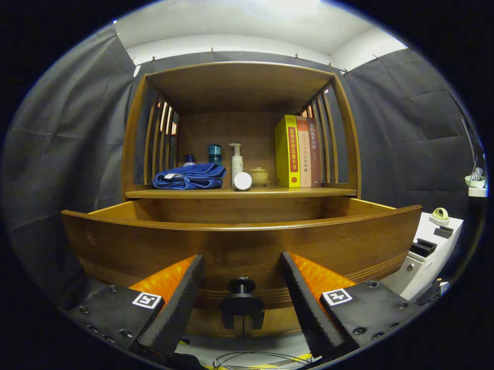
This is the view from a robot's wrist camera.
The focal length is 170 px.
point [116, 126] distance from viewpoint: 0.862 m
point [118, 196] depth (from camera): 0.853 m
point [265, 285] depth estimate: 0.151 m
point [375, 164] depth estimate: 1.085 m
